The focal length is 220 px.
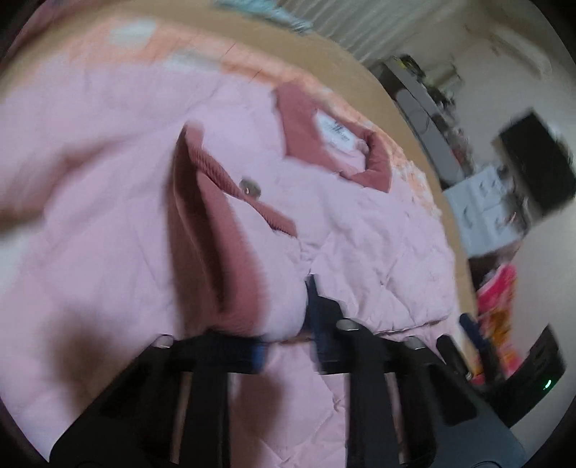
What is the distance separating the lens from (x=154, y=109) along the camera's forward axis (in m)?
0.155

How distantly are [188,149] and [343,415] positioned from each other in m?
0.231

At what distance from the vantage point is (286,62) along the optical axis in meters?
0.424

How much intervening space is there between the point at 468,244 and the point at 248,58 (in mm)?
1485

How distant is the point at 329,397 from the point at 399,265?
14.3 cm

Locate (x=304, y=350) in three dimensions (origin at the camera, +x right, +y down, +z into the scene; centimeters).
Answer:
(1.2, 9.3, 15.2)

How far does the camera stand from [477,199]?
1.060 metres

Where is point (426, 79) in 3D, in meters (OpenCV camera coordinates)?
(1.616, -1.760, 1.762)

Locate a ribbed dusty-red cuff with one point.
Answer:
(228, 181)

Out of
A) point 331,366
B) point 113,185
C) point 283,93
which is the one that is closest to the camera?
point 331,366

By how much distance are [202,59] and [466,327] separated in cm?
53.4

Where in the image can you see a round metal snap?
(248, 187)

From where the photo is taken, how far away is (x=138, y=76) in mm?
154

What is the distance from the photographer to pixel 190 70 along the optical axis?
23.8cm

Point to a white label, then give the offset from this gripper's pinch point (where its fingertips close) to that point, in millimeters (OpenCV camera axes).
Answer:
[332, 131], offset (72, -191, 194)

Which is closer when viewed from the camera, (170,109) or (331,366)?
(331,366)

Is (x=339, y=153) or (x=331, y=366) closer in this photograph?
(x=331, y=366)

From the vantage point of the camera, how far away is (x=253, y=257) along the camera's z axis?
3.45 inches

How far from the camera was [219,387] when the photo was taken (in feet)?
0.163

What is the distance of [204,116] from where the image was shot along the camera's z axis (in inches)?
7.41
